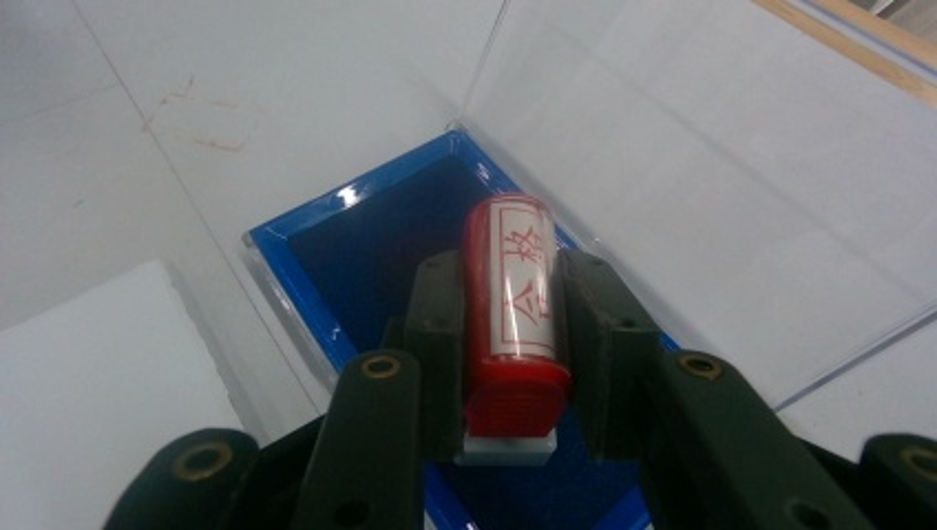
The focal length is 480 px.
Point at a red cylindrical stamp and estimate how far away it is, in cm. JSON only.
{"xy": [518, 383], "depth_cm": 8.2}
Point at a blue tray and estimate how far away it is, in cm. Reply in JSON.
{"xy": [343, 248], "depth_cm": 15.0}
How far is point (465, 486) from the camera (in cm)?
11.6
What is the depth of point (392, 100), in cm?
20.8
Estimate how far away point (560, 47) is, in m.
0.234
